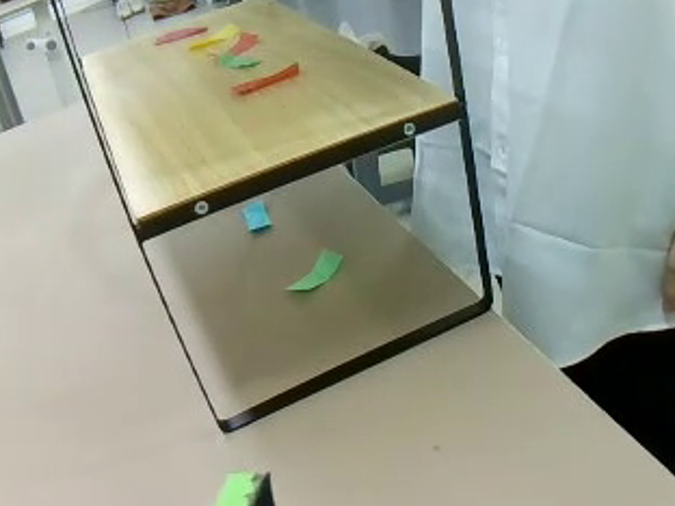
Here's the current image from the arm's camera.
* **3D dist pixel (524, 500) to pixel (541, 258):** 31.7 cm
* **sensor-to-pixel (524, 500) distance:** 40.1 cm
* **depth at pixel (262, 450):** 47.7 cm
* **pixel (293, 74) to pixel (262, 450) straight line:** 26.3 cm
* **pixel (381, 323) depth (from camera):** 55.9 cm
